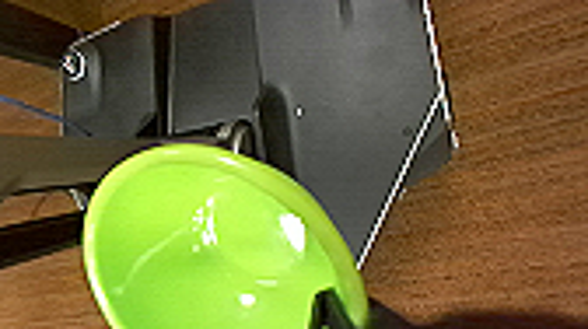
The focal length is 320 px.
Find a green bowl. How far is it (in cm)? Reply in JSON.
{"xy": [211, 236], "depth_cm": 16.9}
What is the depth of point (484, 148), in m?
0.626
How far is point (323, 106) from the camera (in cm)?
42.2
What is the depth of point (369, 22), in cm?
41.3
